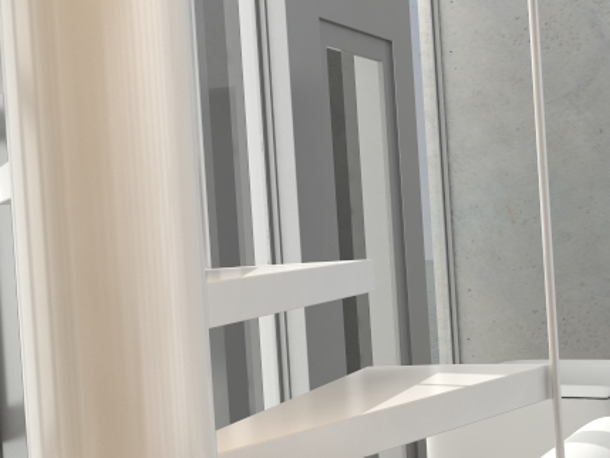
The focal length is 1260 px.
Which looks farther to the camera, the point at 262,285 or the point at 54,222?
the point at 262,285

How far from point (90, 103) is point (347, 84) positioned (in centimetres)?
401

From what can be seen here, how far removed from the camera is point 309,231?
15.6 ft

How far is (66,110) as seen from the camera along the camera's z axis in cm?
131

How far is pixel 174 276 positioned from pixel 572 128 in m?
5.17

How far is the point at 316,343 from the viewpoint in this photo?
15.6 ft

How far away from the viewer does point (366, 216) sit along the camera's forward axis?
5368mm

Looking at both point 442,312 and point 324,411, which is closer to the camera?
point 324,411

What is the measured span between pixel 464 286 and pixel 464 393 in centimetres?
461

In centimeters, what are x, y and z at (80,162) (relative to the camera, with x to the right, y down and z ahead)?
(-23, -7, 131)

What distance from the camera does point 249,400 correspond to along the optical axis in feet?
14.8

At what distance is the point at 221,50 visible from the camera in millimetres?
4470

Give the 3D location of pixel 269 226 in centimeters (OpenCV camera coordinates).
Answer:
(-13, -1, 472)

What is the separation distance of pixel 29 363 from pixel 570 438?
200cm

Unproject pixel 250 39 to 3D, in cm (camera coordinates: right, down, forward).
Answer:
(-19, -70, 468)

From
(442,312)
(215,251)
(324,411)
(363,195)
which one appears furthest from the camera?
(442,312)

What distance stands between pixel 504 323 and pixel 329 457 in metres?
4.87

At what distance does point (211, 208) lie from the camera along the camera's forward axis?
4.11 meters

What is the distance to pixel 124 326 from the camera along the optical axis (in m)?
1.31

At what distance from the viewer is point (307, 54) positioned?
4.85 meters

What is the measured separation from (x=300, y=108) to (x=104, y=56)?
3471 mm

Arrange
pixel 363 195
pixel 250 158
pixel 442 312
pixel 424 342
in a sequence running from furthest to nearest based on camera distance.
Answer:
pixel 442 312, pixel 424 342, pixel 363 195, pixel 250 158

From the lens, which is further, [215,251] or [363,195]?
[363,195]
